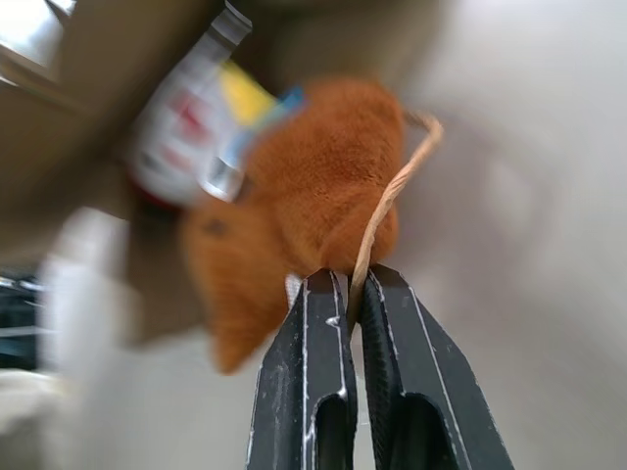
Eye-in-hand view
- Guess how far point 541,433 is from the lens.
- 9.1 centimeters.
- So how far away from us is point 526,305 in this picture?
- 10.4 centimeters.
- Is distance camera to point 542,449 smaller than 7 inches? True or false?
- True.
